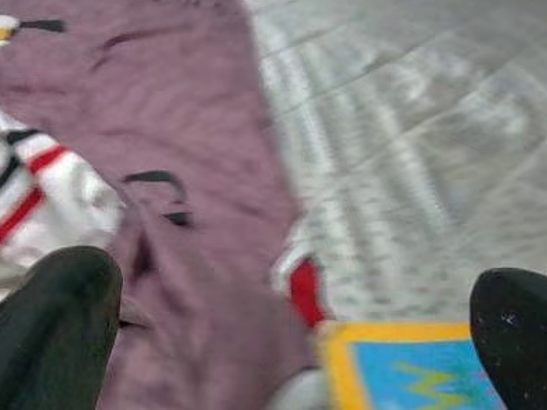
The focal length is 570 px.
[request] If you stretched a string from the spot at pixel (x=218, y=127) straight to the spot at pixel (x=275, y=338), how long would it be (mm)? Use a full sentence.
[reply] A straight line from the spot at pixel (x=218, y=127) to the spot at pixel (x=275, y=338) would be 198 mm long.
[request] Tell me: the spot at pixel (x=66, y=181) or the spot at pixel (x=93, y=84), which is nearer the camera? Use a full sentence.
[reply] In this photo, of the spot at pixel (x=66, y=181) and the spot at pixel (x=93, y=84), the one closer to the camera is the spot at pixel (x=66, y=181).
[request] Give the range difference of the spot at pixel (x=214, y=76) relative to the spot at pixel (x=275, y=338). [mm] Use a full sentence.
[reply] Relative to the spot at pixel (x=275, y=338), the spot at pixel (x=214, y=76) is further back by 227 mm.
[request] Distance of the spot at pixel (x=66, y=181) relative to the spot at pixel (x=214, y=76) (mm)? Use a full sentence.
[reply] A straight line from the spot at pixel (x=214, y=76) to the spot at pixel (x=66, y=181) would be 278 mm long.
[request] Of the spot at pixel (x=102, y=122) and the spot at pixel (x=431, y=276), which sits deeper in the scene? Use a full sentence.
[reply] Of the spot at pixel (x=102, y=122) and the spot at pixel (x=431, y=276), the one sitting further away is the spot at pixel (x=102, y=122).
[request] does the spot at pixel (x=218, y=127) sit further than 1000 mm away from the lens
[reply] No
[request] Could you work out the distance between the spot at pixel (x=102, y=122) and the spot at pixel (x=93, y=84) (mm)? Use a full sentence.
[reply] The 3D distance between the spot at pixel (x=102, y=122) and the spot at pixel (x=93, y=84) comes to 66 mm.
